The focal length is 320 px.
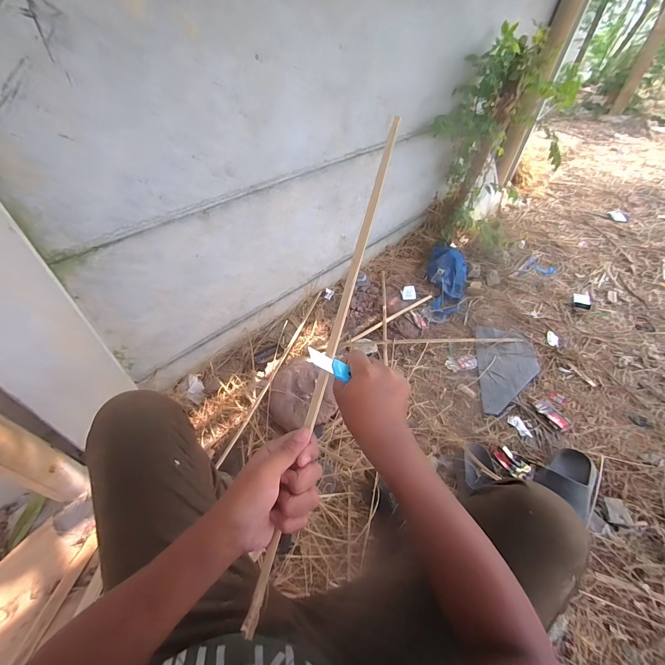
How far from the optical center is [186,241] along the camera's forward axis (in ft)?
2.623

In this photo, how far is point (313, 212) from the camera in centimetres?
105.5

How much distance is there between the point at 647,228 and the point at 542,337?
3.641 ft

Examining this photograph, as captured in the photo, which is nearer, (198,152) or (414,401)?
(198,152)

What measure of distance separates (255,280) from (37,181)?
568mm

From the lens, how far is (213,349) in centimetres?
106.7

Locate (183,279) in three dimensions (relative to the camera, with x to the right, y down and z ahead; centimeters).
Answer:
(-40.3, -14.3, 85.6)

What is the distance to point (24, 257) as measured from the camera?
0.534 metres

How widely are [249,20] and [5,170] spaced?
1.733ft

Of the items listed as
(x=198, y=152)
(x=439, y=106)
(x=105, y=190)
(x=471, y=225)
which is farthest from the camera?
(x=471, y=225)

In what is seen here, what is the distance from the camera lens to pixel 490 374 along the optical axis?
1084 mm

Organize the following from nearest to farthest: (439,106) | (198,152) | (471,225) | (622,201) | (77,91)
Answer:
(77,91) → (198,152) → (439,106) → (471,225) → (622,201)

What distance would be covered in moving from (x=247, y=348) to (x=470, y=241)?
1.267 meters

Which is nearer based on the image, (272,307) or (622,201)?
(272,307)

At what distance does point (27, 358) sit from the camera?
1.988 ft

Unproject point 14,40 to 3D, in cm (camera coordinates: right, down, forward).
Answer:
(-45.3, -41.5, 45.0)

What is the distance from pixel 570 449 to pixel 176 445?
0.988 m

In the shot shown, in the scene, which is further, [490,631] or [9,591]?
[9,591]

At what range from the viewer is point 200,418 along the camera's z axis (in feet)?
3.217

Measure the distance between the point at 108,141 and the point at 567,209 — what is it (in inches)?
86.52

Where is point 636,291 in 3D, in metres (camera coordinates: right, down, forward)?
(1.306, -0.176, 1.360)

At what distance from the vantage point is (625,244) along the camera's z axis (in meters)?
1.601

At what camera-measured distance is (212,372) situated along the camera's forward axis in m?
1.065
